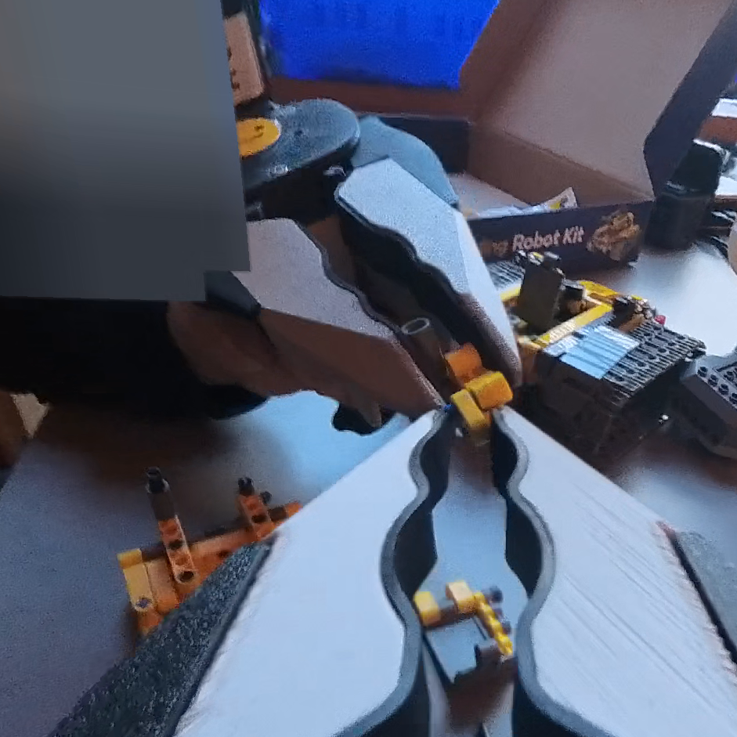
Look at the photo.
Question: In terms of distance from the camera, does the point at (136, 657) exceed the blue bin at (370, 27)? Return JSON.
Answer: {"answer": false}

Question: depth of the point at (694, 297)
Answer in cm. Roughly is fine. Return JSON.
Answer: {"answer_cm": 53}

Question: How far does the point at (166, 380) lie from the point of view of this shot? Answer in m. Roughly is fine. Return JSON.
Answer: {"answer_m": 0.35}

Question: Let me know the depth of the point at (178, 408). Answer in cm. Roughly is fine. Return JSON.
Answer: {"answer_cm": 37}

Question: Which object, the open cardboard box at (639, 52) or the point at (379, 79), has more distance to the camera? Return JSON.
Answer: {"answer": "point at (379, 79)"}

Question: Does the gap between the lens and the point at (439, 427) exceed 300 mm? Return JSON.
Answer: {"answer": false}

